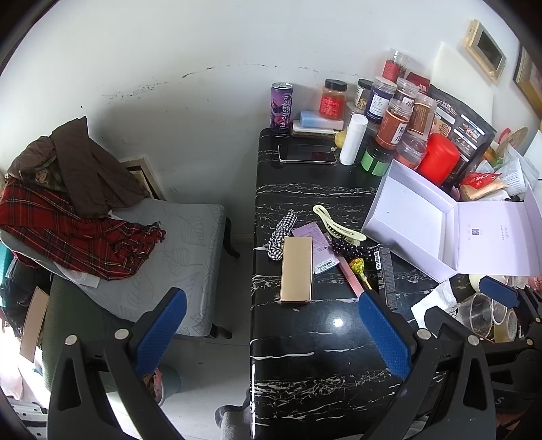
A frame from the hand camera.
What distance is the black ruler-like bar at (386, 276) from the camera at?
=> 12.1 in
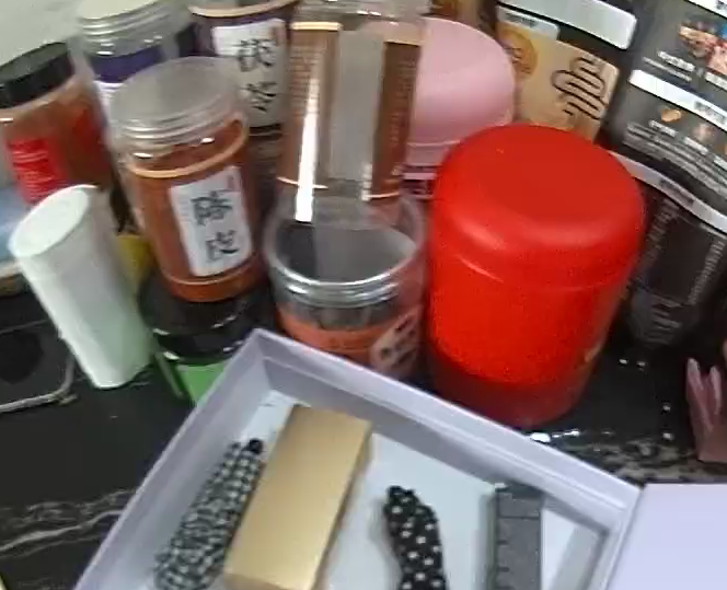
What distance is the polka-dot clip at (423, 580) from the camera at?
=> 11.7 in
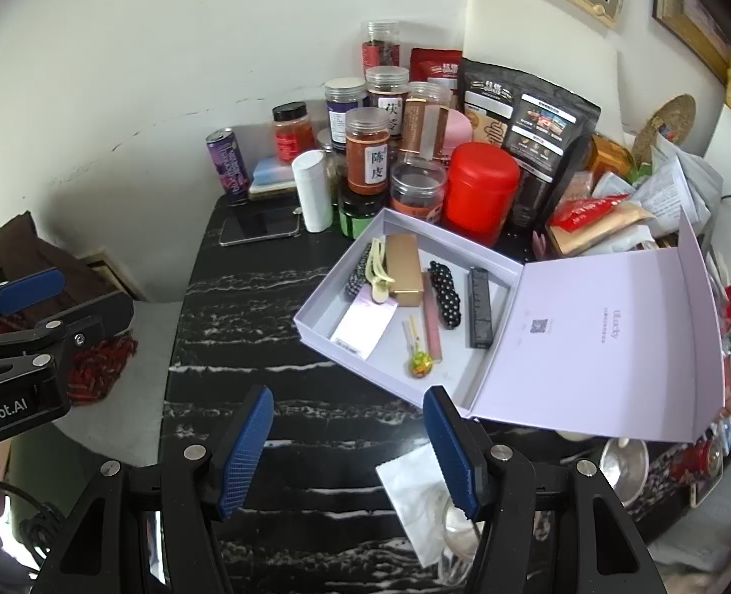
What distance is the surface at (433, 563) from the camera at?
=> 9.3 in
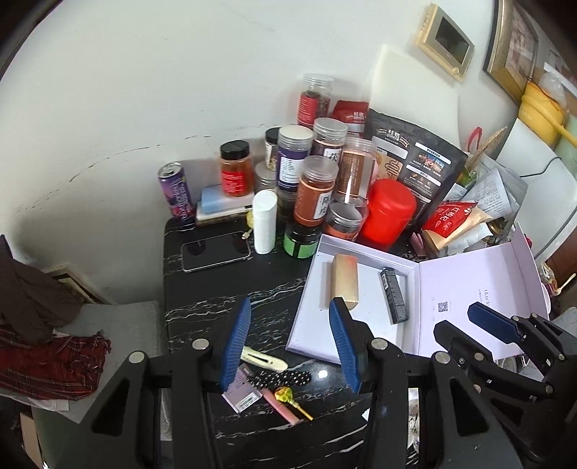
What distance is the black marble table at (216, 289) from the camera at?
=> 15.7 in
